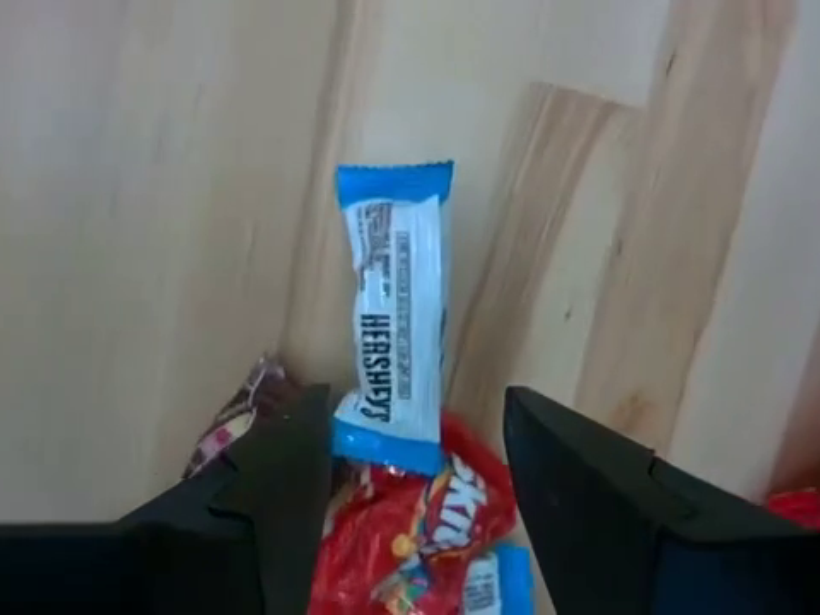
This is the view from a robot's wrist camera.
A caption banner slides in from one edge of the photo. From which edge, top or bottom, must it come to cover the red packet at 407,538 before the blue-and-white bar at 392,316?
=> bottom
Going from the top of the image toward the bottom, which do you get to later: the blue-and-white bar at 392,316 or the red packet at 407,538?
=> the red packet
